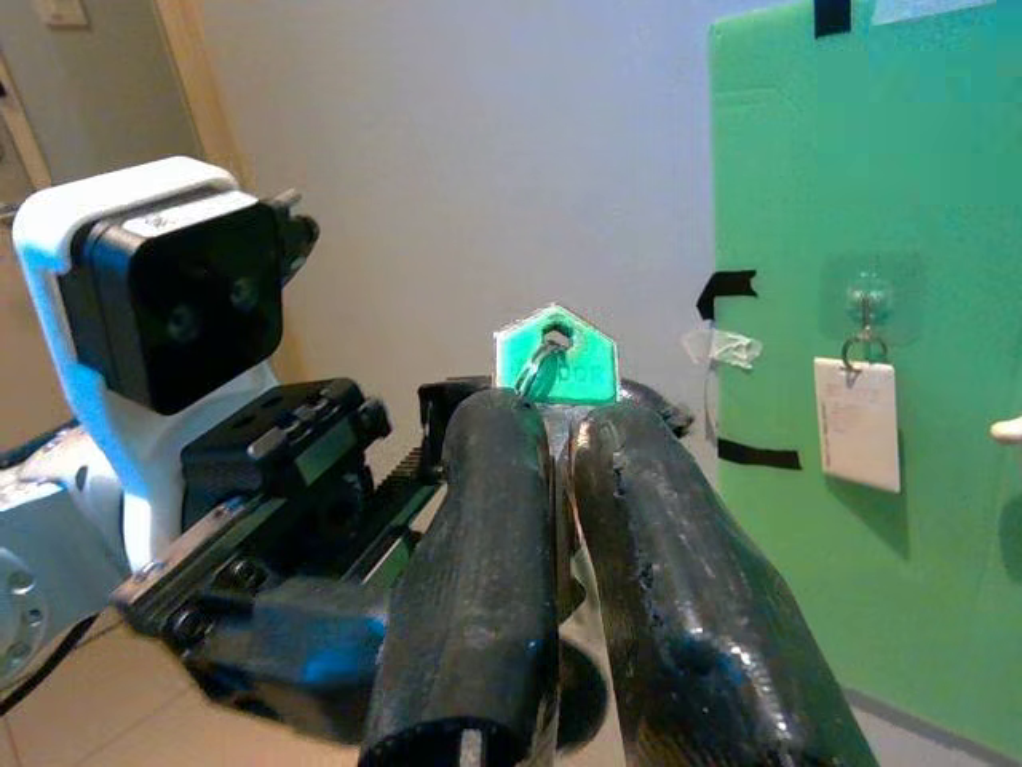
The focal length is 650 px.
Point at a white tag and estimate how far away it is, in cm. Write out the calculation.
Location: (856, 403)
Opposite edges: (819, 427), (897, 423)
Size in the image = √((897 − 819)² + (427 − 423)²) = 78 px
True size ≈ 4.2 cm
Distance = focal length × true size ÷ size in the image = 650 × 4.2 ÷ 78 = 35.0 cm
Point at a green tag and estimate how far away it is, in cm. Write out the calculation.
Location: (554, 358)
Opposite edges: (495, 354), (617, 354)
Size in the image = 617 − 495 = 122 px
True size ≈ 2.1 cm
Distance = focal length × true size ÷ size in the image = 650 × 2.1 ÷ 122 = 11.2 cm
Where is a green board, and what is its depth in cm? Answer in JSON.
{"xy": [867, 144], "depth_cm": 31.6}
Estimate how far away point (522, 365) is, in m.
0.109
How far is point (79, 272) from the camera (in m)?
0.123
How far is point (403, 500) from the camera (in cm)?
16.7
